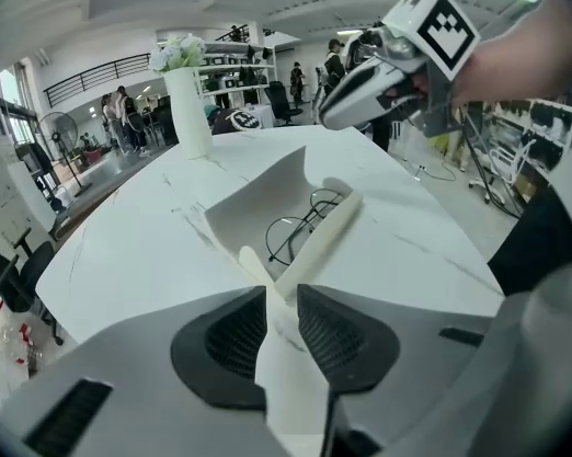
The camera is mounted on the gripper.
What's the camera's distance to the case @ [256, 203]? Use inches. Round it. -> approximately 7in
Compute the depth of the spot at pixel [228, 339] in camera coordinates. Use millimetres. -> approximately 70mm
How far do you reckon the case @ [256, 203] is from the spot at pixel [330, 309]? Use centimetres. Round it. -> approximately 14cm
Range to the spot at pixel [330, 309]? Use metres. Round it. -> approximately 0.08m
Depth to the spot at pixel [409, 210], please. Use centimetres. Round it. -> approximately 20cm
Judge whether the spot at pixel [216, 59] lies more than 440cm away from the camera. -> no
